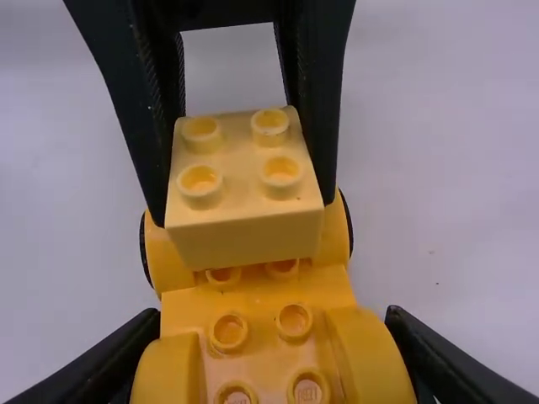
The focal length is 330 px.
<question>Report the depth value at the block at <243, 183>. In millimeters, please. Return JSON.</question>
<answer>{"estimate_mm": 73}</answer>
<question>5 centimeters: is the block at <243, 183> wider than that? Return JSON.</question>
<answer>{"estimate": false}</answer>
